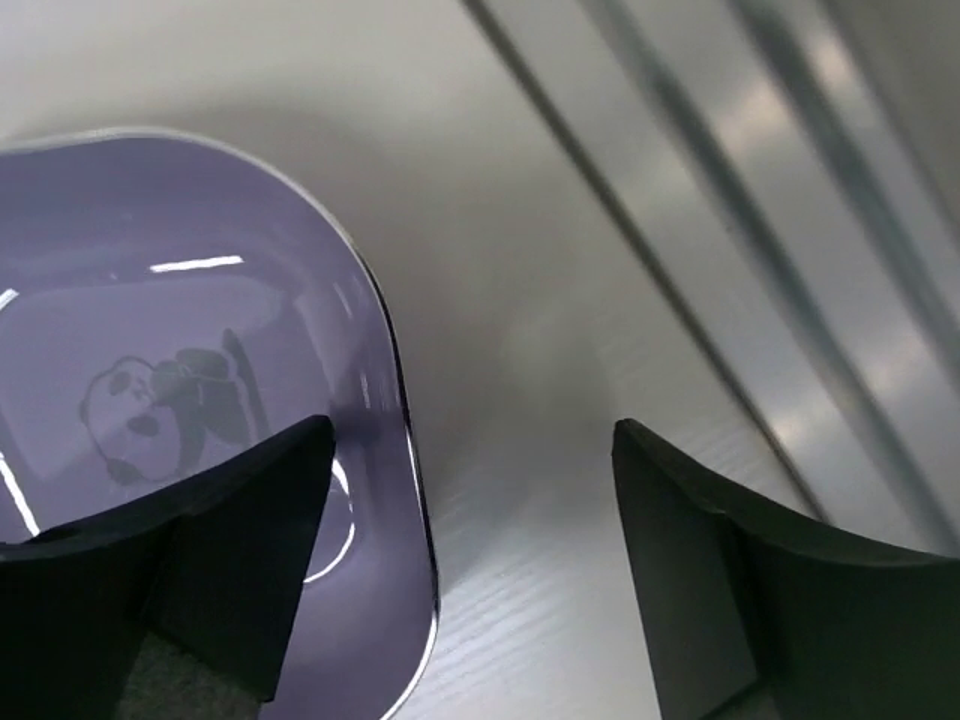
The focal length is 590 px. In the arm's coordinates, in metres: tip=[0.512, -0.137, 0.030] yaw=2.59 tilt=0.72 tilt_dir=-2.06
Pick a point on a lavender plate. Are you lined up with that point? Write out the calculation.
Lavender plate: at (191, 311)
Going straight down, the gripper lands at: (472, 425)
Offset right in the picture: about -0.069 m
Offset up in the picture: about 0.029 m
Picture right, in the arm's axes = (cos(yaw), sin(yaw)) = (cos(2.59), sin(2.59)) = (-0.852, 0.524)
Picture up, in the arm's axes = (-sin(yaw), cos(yaw)) = (-0.524, -0.852)
Move = offset right * picture right + offset up * picture up = -0.069 * (-0.852, 0.524) + 0.029 * (-0.524, -0.852) = (0.044, -0.061) m
Target = tip + move = (0.512, -0.137) + (0.044, -0.061) = (0.556, -0.198) m
Length of the move = sqrt(0.044^2 + (-0.061)^2) = 0.075 m
Lined up (within 0.02 m)? 0.075 >= 0.02, so no
